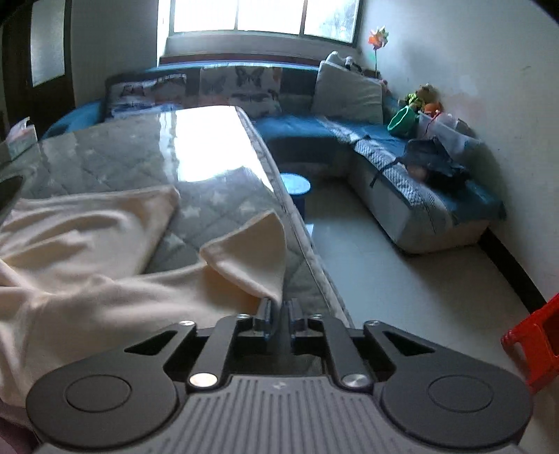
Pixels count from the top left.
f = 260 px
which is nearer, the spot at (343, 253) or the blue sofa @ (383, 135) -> The spot at (343, 253), it seems.
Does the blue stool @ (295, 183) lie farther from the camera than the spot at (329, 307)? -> yes
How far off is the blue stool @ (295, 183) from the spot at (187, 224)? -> My estimate is 1030 millimetres.
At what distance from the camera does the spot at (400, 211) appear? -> It's 1147 millimetres away.
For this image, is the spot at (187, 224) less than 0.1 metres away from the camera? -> no
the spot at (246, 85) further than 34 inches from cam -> yes
